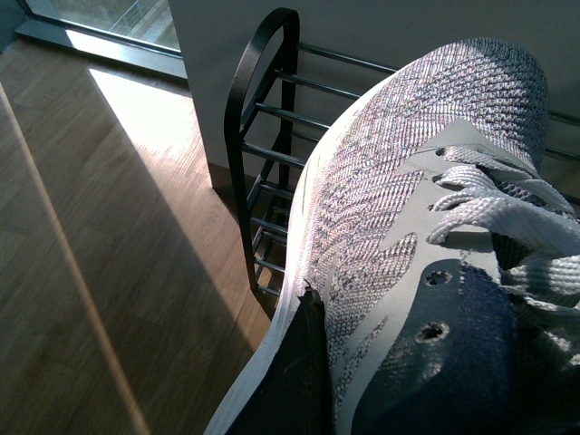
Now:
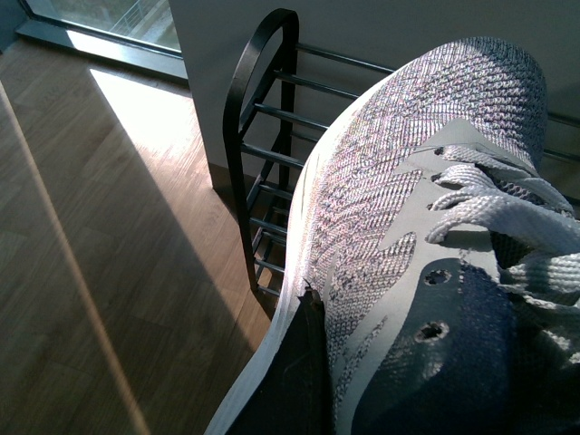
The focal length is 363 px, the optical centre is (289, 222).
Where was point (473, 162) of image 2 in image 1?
[474, 163]
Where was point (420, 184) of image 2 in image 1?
[421, 185]
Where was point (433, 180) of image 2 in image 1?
[434, 181]
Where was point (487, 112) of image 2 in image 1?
[488, 113]
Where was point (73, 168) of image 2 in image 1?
[73, 167]
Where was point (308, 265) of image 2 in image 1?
[309, 265]
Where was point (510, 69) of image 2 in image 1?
[512, 70]
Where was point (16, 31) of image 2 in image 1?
[16, 30]
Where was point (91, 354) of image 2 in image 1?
[91, 354]
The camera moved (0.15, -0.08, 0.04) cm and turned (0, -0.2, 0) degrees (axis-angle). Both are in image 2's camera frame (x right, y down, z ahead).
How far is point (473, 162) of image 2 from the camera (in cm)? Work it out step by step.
Same point in image 1: (474, 163)
Lens distortion: small
With the camera's turn undone = (474, 163) rotated by (0, 0.2, 0) degrees = (476, 163)
Shift in x = 476 - 473 = 3 px, too small to triangulate
Depth ≈ 10.6 cm
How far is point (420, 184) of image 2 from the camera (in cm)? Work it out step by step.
Same point in image 1: (421, 185)
Lens distortion: small
With the camera's turn undone = (421, 185) rotated by (0, 0.2, 0) degrees = (422, 185)
Shift in x = 422 - 420 = 2 px, too small to triangulate
Depth ≈ 10.1 cm
